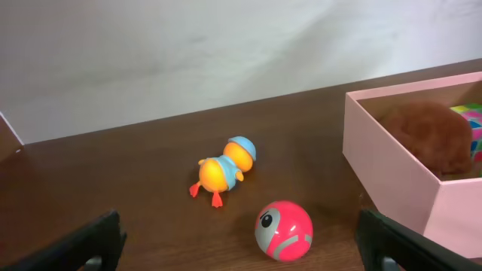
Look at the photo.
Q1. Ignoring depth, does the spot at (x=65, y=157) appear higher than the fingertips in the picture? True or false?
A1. True.

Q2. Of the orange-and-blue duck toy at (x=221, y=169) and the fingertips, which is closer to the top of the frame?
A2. The orange-and-blue duck toy at (x=221, y=169).

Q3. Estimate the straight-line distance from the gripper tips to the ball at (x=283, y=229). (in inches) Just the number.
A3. 5.7

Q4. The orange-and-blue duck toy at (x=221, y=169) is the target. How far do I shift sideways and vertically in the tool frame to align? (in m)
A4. left 0.028 / down 0.116

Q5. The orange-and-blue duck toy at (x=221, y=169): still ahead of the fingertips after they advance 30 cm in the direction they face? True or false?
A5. False.

